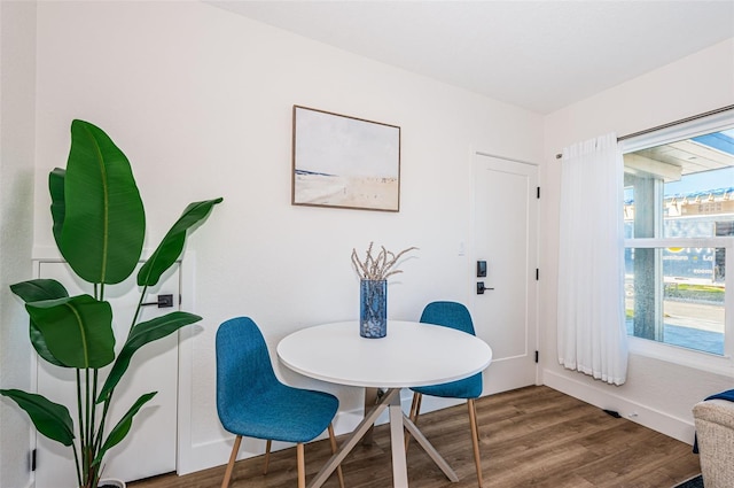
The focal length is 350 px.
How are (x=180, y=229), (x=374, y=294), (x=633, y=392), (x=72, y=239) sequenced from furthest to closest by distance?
1. (x=633, y=392)
2. (x=374, y=294)
3. (x=180, y=229)
4. (x=72, y=239)

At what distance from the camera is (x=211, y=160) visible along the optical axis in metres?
2.04

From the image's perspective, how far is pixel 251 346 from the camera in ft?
5.94

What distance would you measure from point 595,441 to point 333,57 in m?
3.20

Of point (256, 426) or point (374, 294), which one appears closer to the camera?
point (256, 426)

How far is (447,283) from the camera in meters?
2.89

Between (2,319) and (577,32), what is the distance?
3382 mm

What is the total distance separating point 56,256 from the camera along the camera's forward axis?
1712 millimetres

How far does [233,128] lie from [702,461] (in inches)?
110

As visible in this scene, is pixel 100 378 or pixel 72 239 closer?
pixel 72 239

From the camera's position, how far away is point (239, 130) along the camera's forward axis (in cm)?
212

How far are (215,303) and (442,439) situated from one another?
1740 mm

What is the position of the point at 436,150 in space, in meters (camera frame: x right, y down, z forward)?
(0.57, -0.77, 2.85)

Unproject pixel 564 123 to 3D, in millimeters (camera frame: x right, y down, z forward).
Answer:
(1868, -1137, 3264)

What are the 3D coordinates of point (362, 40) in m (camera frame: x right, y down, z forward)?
(-0.03, -1.37, 2.33)

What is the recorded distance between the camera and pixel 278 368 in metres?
2.21

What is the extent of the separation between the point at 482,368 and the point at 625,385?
2.10m

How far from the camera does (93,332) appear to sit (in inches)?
47.4

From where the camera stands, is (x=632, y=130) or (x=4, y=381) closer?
(x=4, y=381)

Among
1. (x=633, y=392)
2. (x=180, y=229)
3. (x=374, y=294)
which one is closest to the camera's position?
(x=180, y=229)

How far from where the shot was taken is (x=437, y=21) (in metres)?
2.12

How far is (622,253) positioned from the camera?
2719 mm

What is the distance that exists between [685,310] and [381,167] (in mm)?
2446
